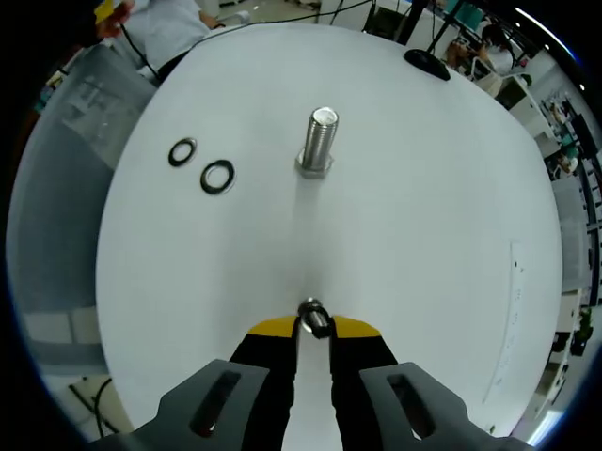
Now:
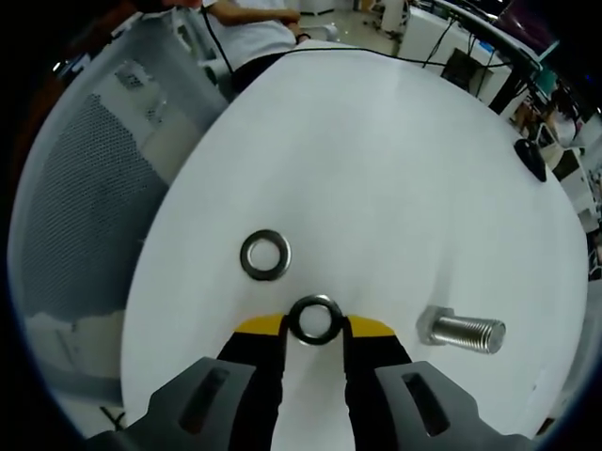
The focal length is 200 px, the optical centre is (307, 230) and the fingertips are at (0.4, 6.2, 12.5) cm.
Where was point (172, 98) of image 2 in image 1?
[116, 100]
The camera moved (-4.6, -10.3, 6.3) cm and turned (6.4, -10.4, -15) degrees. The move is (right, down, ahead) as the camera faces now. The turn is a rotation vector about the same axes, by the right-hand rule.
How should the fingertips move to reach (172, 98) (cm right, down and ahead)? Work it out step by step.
Match in image 1: (116, 100)
Lens distortion: too large to triangulate
Depth ≈ 13.8 cm
Right of the camera ≈ -14.1 cm
Down from the camera ≈ -13.9 cm
Offset = (right, down, depth) − fingertips = (-14.1, -13.9, 13.8) − (0.4, 6.2, 12.5) = (-14.5, -20.1, 1.3) cm
Would closing now pinch that exact spot? no
